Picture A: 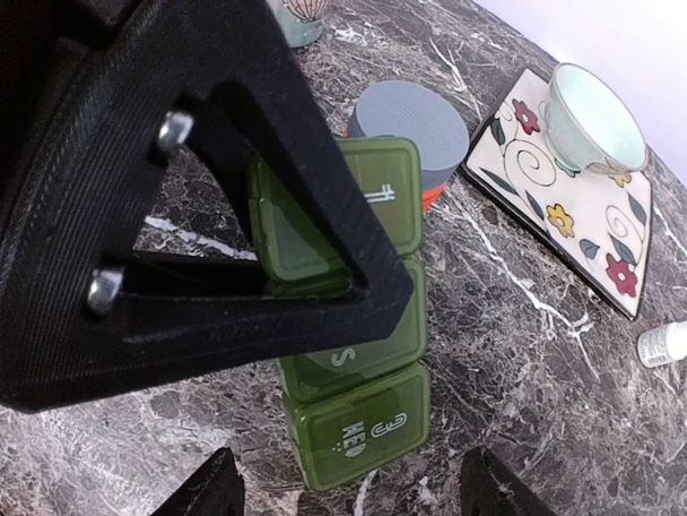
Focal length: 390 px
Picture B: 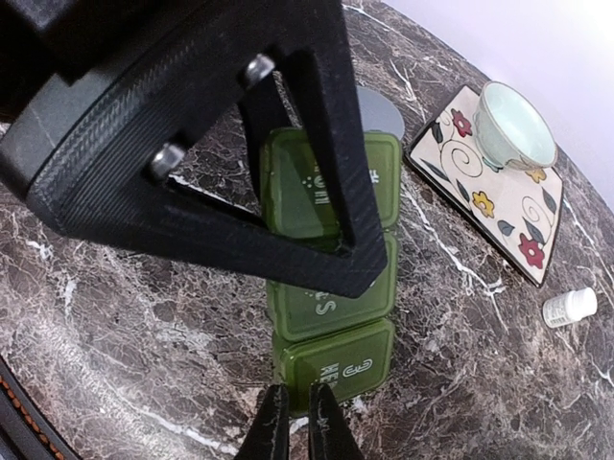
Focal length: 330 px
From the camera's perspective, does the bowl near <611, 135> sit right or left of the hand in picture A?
Right.

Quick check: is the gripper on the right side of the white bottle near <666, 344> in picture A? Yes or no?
No.

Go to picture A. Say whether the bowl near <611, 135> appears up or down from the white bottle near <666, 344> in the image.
Up.

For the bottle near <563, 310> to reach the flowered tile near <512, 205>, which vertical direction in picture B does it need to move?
Up.

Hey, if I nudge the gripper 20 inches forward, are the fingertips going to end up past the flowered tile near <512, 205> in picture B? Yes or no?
Yes.

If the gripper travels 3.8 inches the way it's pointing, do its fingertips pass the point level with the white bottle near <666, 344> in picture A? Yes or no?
No.

